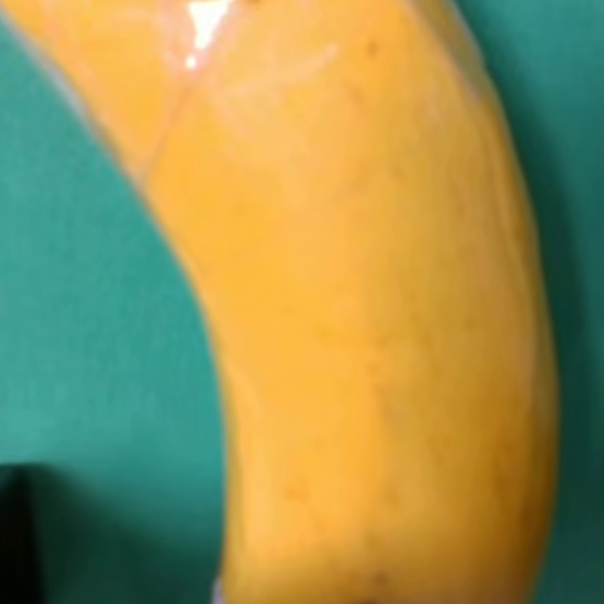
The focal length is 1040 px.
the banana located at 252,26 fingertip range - 6.6 centimetres
